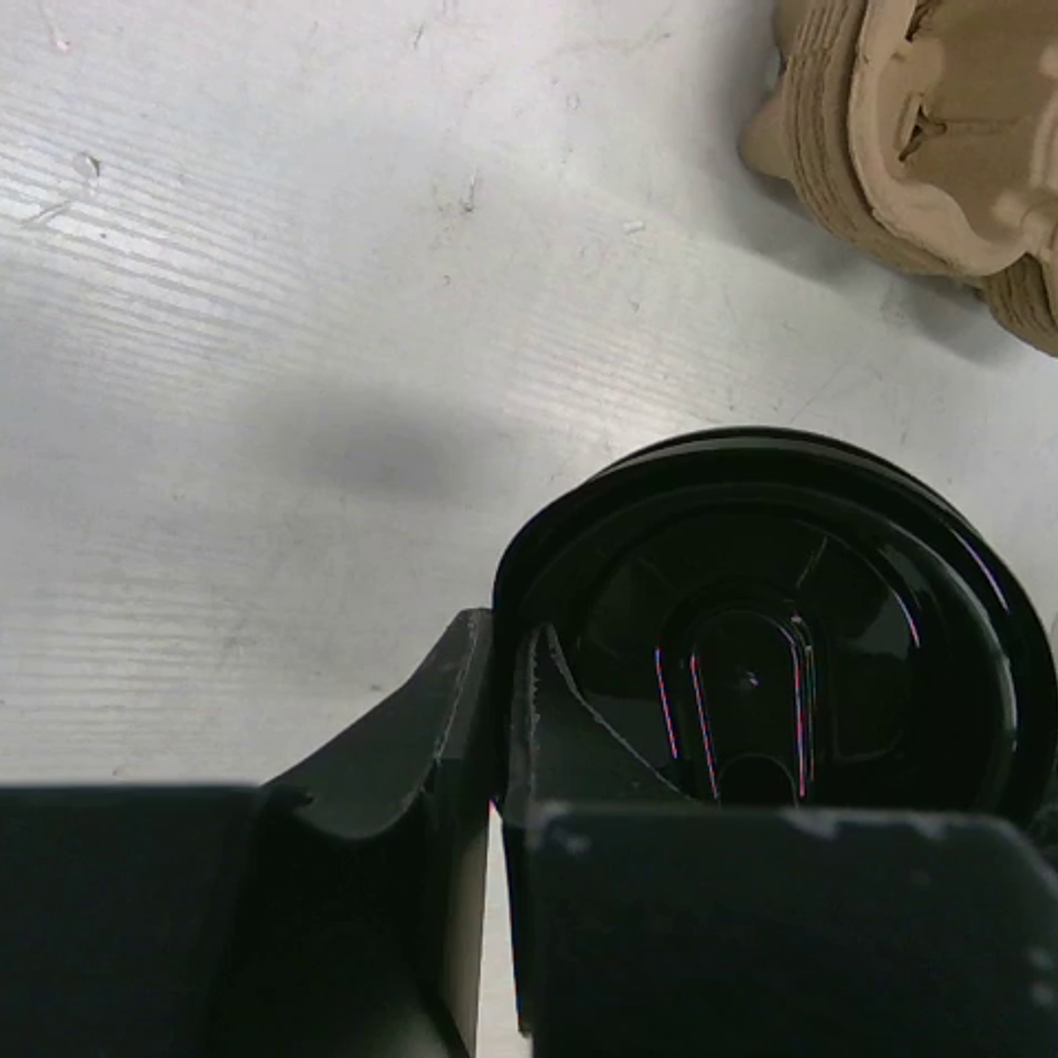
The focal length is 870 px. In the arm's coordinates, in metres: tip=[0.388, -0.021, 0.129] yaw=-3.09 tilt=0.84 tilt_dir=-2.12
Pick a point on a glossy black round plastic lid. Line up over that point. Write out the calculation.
Glossy black round plastic lid: pixel (783, 618)
Where the gripper would land: (307, 521)
Gap right in the picture ≈ 0.032 m
Gap up in the picture ≈ 0.007 m (as if seen from straight overhead; perspective puts the point's pixel below the landing spot)
Picture right, in the arm's axes = (cos(yaw), sin(yaw)) = (cos(-3.09), sin(-3.09)) = (-0.999, -0.052)
Picture up, in the arm's axes = (-sin(yaw), cos(yaw)) = (0.052, -0.999)
Move = gap right × picture right + gap up × picture up = 0.032 × (-0.999, -0.052) + 0.007 × (0.052, -0.999) = (-0.032, -0.009) m
New position = tip + move = (0.388, -0.021) + (-0.032, -0.009) = (0.356, -0.030) m
Distance to move = √((-0.032)² + (-0.009)²) = 0.033 m
Lined up before the move (within 0.02 m)? 0.033 ≥ 0.02, so no
